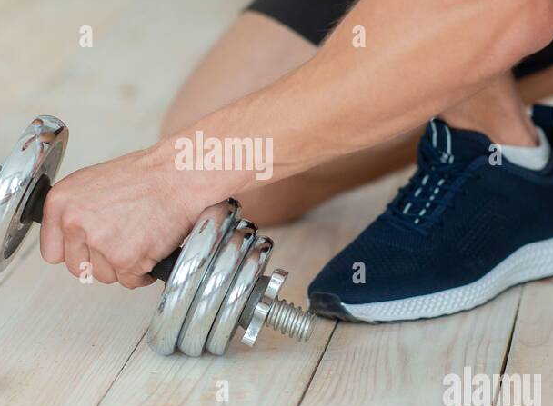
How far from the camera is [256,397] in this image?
1137mm

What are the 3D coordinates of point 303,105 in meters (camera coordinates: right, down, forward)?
(0.02, -0.07, 1.03)

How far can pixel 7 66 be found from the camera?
6.90 feet

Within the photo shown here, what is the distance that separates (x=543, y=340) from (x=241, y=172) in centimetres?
37

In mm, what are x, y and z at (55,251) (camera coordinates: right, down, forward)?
(-175, 38, 1114)

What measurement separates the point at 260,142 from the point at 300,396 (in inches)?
8.8

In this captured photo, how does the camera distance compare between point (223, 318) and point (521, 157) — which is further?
point (521, 157)

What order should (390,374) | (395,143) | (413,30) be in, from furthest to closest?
(395,143), (390,374), (413,30)

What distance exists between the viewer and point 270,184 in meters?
1.47

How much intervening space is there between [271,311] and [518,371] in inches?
8.7

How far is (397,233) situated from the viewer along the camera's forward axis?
131 centimetres

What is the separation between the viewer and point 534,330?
128 centimetres

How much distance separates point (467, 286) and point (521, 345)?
0.08 metres

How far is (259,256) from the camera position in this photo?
43.6 inches

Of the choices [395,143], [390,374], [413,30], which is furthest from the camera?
[395,143]

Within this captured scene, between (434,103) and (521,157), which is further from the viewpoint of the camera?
(521,157)

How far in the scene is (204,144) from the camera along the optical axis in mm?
1058

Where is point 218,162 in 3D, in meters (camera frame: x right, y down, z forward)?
(-0.04, -0.03, 1.06)

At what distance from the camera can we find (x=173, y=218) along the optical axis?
3.59 ft

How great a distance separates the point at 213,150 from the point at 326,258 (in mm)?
420

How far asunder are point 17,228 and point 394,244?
0.36 metres

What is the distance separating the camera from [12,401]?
1.11 meters

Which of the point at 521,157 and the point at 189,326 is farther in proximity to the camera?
the point at 521,157
